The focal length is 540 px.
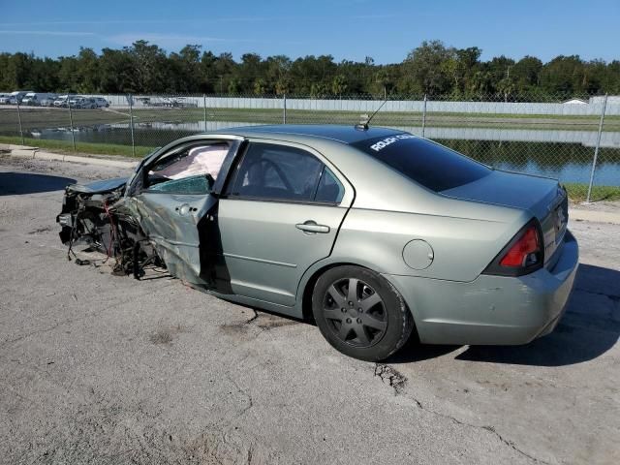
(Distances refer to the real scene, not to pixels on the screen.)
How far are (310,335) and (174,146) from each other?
83.0 inches

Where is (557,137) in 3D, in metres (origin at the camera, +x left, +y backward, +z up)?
(-9.38, -20.44, 3.61)

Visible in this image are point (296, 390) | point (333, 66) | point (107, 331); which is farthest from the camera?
point (333, 66)

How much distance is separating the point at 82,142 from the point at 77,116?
20.8 m

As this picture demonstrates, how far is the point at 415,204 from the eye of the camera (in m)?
3.46

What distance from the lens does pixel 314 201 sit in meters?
3.84

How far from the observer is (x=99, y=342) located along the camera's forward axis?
13.6 ft

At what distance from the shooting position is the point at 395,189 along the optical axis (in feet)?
11.7

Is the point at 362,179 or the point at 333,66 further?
the point at 333,66

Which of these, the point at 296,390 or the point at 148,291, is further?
the point at 148,291

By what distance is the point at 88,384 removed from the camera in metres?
3.54

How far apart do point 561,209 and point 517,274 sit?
38.2 inches

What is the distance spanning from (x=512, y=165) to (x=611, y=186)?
339 cm

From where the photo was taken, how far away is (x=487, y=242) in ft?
10.5

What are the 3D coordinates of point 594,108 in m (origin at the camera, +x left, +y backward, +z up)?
(-9.21, -17.47, 4.00)

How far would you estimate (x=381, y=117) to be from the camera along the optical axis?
81.2 feet

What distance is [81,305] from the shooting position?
487 centimetres

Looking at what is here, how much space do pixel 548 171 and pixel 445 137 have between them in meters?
7.27

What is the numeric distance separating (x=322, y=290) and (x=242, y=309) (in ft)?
4.02

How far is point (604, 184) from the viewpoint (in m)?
11.8

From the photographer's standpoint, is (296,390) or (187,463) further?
(296,390)

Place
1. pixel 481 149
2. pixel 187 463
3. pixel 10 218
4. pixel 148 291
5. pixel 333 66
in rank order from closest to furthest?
pixel 187 463 → pixel 148 291 → pixel 10 218 → pixel 481 149 → pixel 333 66

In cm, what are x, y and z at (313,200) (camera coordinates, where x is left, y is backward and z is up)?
(-2, -385, 23)
